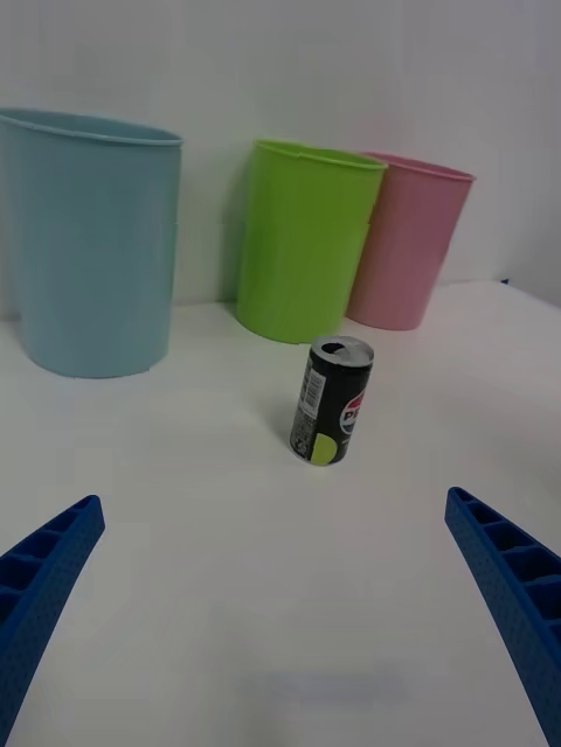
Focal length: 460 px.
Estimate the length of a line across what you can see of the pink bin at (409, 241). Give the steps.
Actual size ≈ 26.1 cm
Edges: (383, 328), (419, 162)
Size in the image = √((419 - 383)² + (328 - 162)²) = 170 px
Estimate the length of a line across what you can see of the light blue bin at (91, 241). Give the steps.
Actual size ≈ 26.6 cm
Edges: (75, 376), (92, 117)
Size in the image = √((92 - 75)² + (376 - 117)²) = 260 px
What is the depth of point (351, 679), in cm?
24.5
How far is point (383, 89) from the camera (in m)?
0.63
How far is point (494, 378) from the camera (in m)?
0.60
